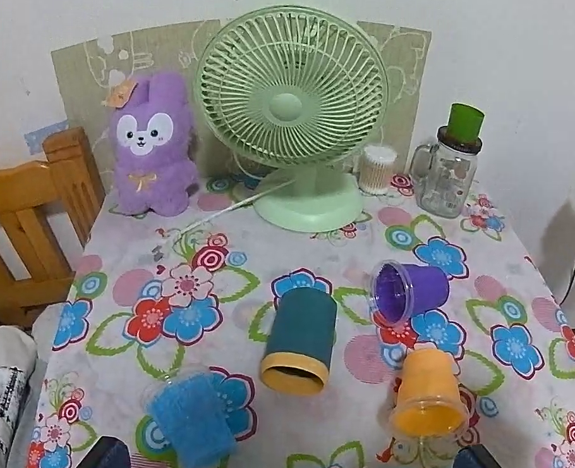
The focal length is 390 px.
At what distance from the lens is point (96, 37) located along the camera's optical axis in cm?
50.5

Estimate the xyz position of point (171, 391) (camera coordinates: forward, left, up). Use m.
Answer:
(0.306, 0.102, -0.133)

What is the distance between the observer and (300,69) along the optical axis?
0.381 m

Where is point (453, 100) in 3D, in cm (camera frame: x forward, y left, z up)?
(63.9, -29.5, 25.8)

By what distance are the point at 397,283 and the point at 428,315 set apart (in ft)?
0.190

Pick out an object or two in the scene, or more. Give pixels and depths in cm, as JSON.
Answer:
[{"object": "blue cup", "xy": [190, 413], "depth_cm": 29.9}, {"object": "green fan", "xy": [291, 109], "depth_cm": 41.0}]

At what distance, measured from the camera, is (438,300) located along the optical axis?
439 mm

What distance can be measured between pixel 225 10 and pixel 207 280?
1.332 feet

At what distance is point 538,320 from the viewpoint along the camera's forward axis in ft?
1.500

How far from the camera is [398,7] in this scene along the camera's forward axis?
0.529 m

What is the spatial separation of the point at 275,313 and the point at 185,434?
0.169 metres

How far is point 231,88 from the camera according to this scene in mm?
408

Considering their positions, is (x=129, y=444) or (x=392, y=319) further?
(x=392, y=319)

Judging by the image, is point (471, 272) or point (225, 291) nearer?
point (225, 291)

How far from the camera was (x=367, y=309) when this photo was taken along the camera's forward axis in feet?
1.527

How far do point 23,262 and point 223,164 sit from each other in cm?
48.5

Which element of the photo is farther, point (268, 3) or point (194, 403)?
point (268, 3)

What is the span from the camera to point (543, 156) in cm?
71.3
